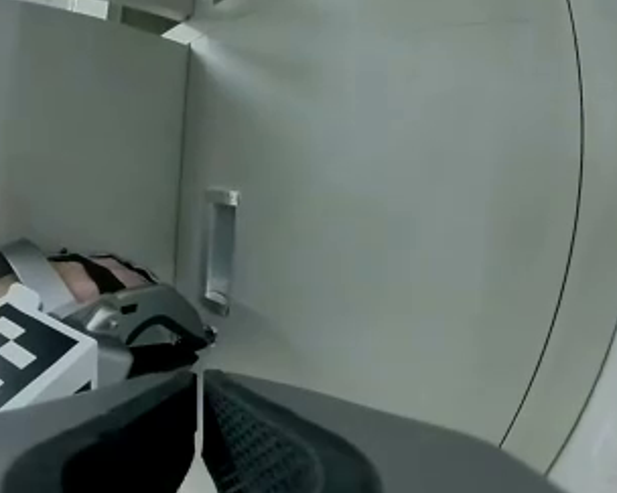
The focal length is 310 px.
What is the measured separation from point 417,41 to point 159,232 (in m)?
0.263

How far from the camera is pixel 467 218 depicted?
16.2 cm

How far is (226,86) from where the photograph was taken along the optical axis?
238mm

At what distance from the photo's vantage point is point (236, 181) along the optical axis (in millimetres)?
243

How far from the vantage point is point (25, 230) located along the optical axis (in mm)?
165

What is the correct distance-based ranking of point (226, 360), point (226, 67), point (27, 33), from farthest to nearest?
1. point (226, 360)
2. point (226, 67)
3. point (27, 33)

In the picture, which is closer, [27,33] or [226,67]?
[27,33]

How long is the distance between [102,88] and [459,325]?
302 millimetres

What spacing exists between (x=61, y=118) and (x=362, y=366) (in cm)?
28.2

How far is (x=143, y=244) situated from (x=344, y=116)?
21.1 centimetres

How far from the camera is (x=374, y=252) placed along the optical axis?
19.0 centimetres

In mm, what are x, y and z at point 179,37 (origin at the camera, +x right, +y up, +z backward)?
(-122, 224, -263)

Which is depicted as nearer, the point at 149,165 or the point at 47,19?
the point at 47,19

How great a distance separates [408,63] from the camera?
0.165 metres

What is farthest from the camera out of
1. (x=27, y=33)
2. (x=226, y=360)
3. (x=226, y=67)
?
(x=226, y=360)

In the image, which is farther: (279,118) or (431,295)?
(279,118)

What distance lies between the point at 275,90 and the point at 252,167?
0.061 meters

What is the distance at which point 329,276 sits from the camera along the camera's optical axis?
0.207m

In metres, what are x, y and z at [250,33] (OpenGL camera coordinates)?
(-0.037, 0.174, -0.218)

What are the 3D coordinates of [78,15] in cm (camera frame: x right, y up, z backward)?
(-16.9, 19.0, -15.9)

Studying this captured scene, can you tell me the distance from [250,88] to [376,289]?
0.573 ft

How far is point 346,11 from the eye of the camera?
17.7cm

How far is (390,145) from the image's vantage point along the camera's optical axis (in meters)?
0.178
